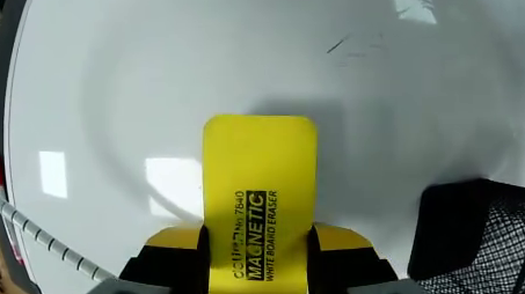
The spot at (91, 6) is 0.000 m above the work surface.
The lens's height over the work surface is 0.141 m.
